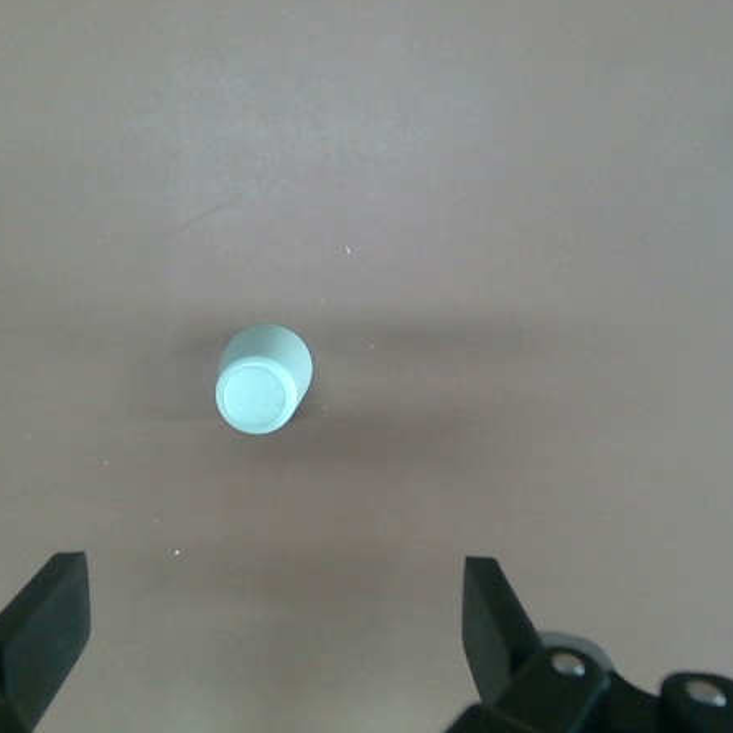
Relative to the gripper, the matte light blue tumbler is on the left.
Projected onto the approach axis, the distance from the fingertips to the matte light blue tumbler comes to 10.8 inches.
